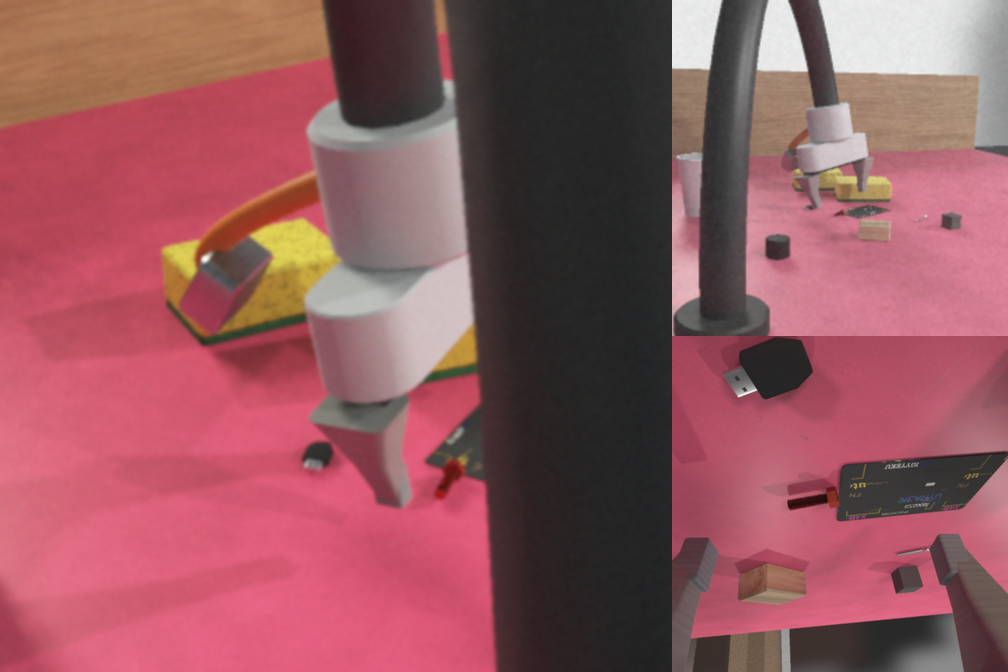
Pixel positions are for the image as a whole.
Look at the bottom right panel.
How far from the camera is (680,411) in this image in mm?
83

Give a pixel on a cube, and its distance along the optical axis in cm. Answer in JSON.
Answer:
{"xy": [906, 579], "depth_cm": 26.4}

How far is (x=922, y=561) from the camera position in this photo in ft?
0.87

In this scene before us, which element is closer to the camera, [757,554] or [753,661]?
[757,554]

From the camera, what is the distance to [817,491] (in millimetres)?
131

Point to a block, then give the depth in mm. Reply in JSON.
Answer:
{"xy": [772, 584], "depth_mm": 198}

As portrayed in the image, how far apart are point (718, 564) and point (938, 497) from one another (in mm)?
165

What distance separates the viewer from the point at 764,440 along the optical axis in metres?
0.10

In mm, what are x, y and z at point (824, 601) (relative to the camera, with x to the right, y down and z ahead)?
(-23, 139, 363)

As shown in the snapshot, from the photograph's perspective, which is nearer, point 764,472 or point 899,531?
point 764,472

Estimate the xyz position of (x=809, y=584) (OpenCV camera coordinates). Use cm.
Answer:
(-3.3, 8.8, 27.8)

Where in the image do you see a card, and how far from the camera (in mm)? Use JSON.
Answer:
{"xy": [913, 485], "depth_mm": 138}

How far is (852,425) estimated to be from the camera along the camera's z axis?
98 millimetres

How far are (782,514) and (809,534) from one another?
0.03 meters

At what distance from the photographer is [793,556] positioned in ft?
0.67

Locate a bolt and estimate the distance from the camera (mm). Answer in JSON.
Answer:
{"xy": [815, 500], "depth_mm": 128}

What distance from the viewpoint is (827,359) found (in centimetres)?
7.5

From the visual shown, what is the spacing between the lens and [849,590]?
0.33 m

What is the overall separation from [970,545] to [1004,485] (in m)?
0.10

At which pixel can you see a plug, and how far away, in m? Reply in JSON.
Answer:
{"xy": [770, 368], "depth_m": 0.070}

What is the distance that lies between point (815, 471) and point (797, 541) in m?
0.08

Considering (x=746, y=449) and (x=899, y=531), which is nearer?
(x=746, y=449)
